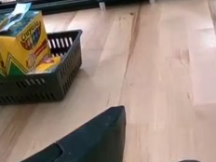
how far is the point at (126,62) from the point at (1,3) in real life
[inches] Digits only. 18.1
Is the point at (139,72) in excess of 10 inches from the lens? Return a boolean. True
Depth to the point at (66,111), please. [inches] Digits only. 15.5
